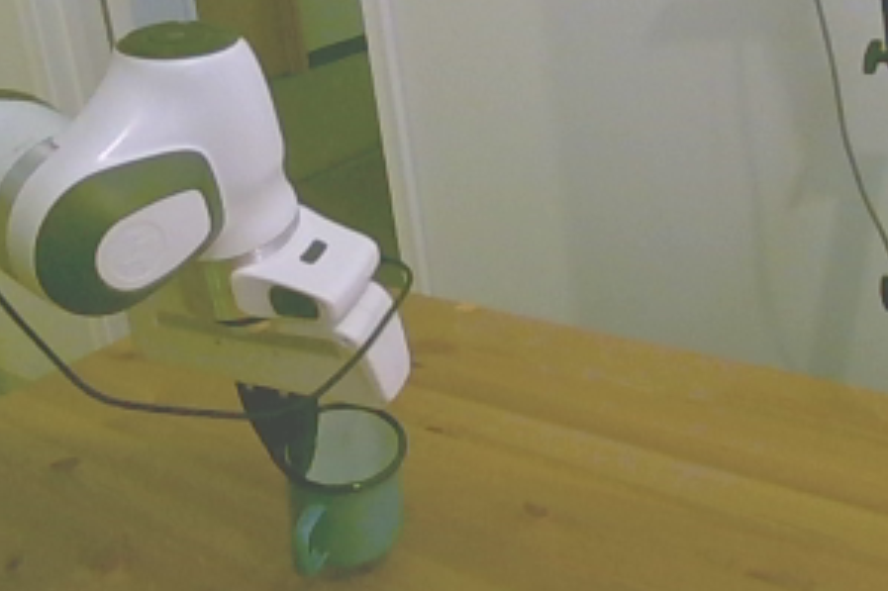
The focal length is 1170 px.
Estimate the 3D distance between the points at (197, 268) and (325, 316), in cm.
8.2
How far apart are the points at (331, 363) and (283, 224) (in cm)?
9.8
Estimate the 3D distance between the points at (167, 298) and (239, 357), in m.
0.061
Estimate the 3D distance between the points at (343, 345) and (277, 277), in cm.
6.4
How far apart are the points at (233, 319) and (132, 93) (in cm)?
17.4
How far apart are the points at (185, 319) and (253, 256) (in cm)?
10.9
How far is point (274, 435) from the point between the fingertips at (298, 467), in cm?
4.3
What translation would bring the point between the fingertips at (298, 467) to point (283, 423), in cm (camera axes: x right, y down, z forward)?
-0.5, -4.1, -3.9
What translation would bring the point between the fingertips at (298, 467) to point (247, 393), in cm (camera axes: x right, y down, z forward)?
-2.9, -6.2, -4.1
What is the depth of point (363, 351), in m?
0.713
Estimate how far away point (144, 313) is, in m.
0.786
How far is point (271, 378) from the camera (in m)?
0.770
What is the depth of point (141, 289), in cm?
62.6
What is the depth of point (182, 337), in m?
0.784
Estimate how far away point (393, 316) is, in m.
0.738
